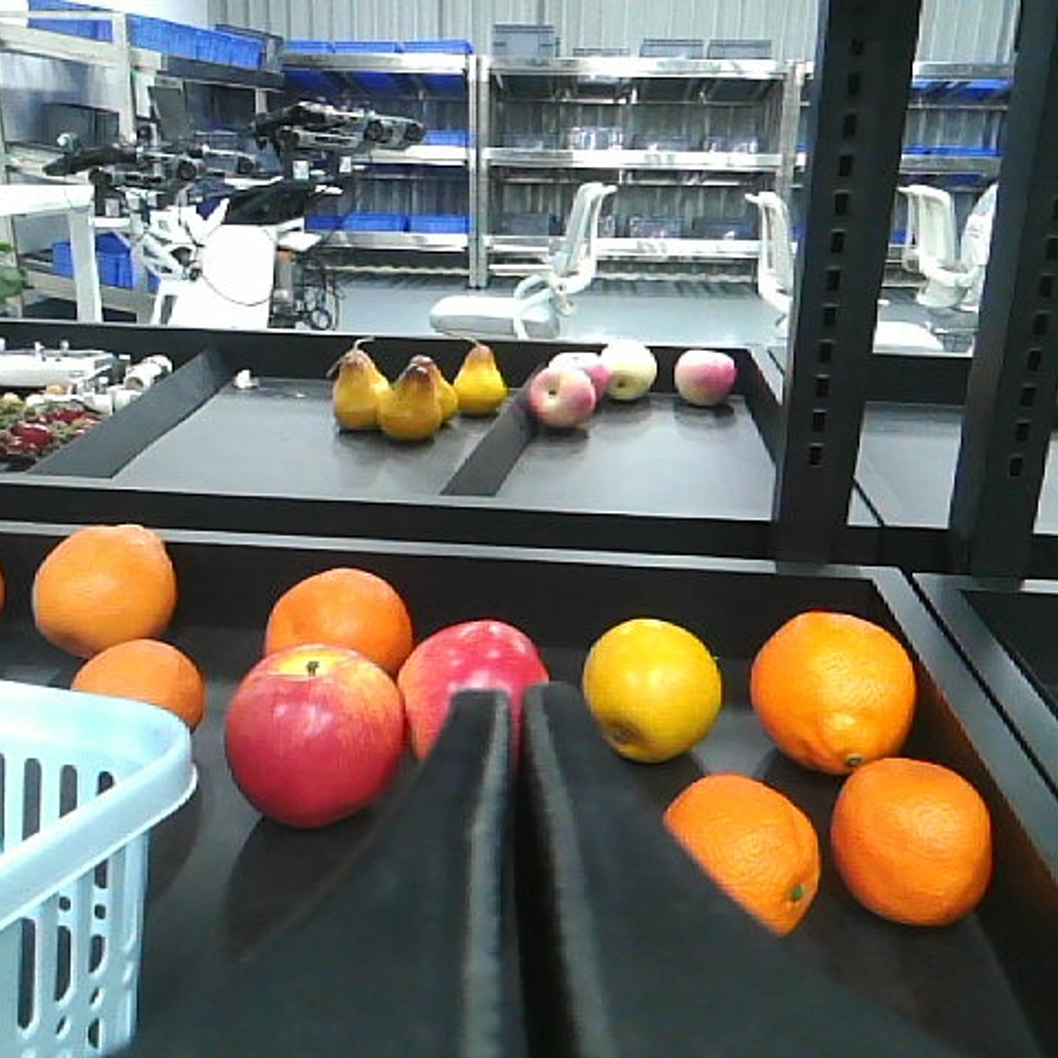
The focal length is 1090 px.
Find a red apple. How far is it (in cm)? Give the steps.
Position in the image: (316, 726)
Opposite edges: (225, 736), (404, 736)
Apparent span = 404 - 225 = 179 px
True span ≈ 9.3 cm
Distance from the camera = focal length × true span / apparent span = 1090 × 9.3 / 179 = 56.6 cm
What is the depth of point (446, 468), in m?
1.206
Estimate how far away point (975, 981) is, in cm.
49.3
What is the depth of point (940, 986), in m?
0.489
